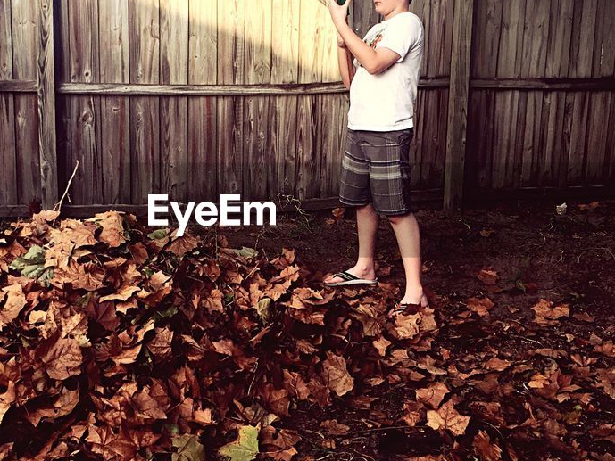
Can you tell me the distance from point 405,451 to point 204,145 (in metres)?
3.88

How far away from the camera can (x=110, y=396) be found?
352cm

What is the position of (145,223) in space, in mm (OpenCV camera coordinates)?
(-964, -44, 4877)

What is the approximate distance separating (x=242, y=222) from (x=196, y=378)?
10.3ft

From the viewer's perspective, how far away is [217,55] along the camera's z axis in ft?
21.9

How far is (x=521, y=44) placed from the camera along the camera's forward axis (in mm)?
7296

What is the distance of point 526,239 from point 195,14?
3212mm

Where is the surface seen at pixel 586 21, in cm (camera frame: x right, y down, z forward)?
(251, -188, 742)

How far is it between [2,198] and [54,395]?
3.51 meters

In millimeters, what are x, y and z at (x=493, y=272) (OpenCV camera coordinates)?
(1308, 294, 5843)

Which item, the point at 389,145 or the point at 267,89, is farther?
the point at 267,89

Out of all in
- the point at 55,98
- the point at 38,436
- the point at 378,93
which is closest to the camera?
the point at 38,436

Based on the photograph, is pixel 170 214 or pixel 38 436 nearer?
pixel 38 436

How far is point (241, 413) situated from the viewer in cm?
371

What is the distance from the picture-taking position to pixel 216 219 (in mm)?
6754

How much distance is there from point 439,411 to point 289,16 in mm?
4049

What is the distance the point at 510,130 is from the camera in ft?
24.4

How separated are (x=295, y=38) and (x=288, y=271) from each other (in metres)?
2.64

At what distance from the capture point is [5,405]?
332 cm

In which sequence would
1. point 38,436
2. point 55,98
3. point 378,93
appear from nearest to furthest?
point 38,436, point 378,93, point 55,98

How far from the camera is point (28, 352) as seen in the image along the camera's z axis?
11.5 feet

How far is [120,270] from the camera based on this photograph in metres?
3.92

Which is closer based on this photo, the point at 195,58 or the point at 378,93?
the point at 378,93
